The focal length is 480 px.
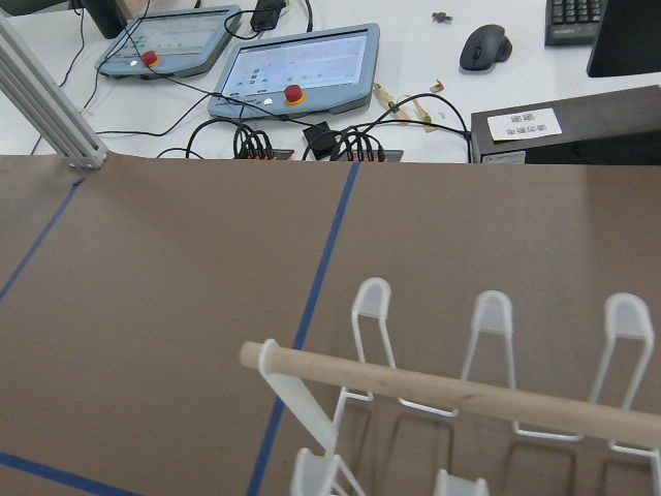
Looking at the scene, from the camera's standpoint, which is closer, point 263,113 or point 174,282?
point 174,282

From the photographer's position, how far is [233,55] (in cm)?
93.3

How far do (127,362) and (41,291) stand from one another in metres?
0.176

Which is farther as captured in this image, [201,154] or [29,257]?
[201,154]

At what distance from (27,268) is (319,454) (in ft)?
1.485

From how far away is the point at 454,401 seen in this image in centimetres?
21.8

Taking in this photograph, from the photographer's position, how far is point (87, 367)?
48.9cm

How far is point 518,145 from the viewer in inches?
22.69

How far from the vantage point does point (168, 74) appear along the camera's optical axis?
0.990m

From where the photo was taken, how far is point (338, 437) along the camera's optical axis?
0.384 m

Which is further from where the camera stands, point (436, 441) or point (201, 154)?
point (201, 154)

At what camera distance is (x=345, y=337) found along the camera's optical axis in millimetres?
441

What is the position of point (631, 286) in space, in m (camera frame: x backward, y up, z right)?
(-0.406, -0.034, 0.256)

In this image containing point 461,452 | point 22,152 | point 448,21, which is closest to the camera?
point 461,452

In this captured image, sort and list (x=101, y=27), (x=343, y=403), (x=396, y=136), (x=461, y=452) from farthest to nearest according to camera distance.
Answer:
(x=101, y=27) > (x=396, y=136) > (x=343, y=403) > (x=461, y=452)

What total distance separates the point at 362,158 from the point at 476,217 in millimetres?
234

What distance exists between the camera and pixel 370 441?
376 millimetres

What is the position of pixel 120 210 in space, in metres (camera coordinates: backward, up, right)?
(-0.622, 0.047, -0.275)

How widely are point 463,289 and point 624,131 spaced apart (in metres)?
0.300

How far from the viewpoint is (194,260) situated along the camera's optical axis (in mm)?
540

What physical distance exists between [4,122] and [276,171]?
0.818 meters

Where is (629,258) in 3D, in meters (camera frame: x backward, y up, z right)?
(-0.422, -0.011, 0.263)

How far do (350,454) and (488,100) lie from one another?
575 mm
